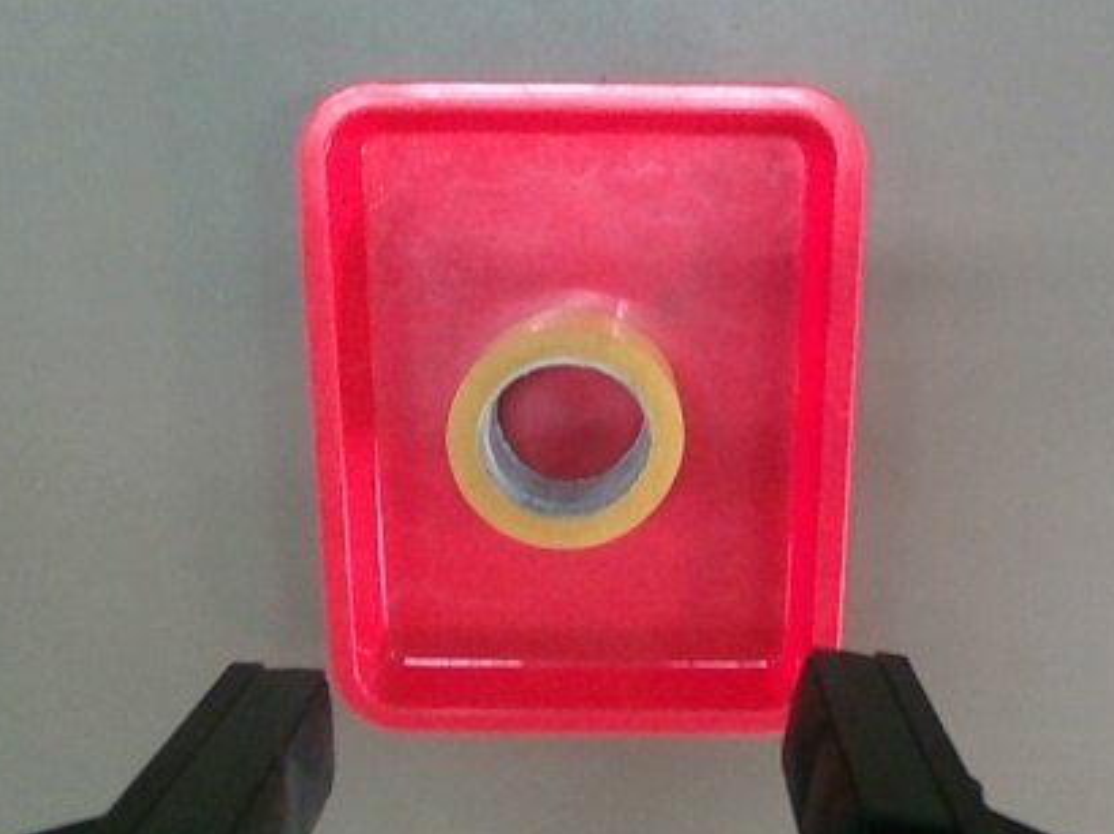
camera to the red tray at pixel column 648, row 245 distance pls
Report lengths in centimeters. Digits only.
52.7

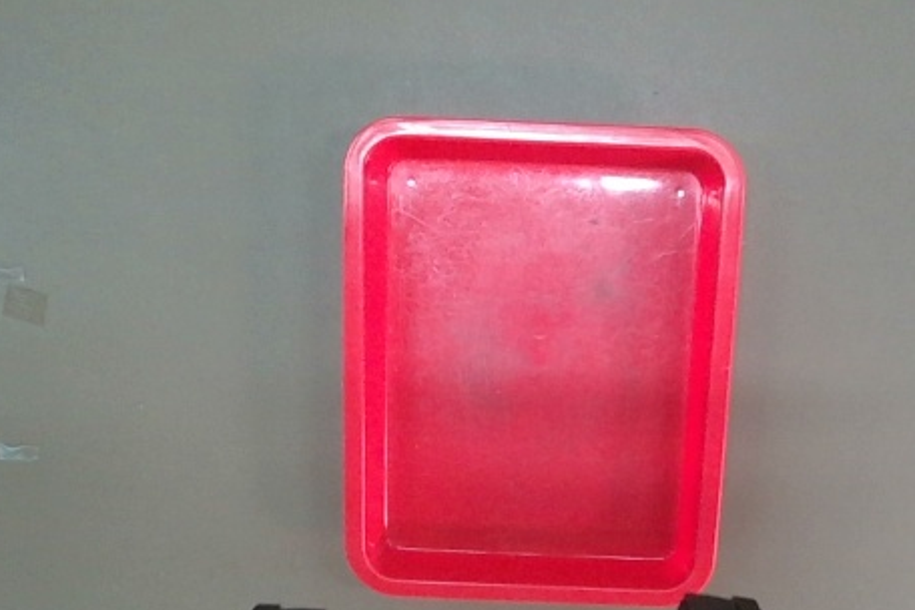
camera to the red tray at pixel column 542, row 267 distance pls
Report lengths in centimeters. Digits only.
54.8

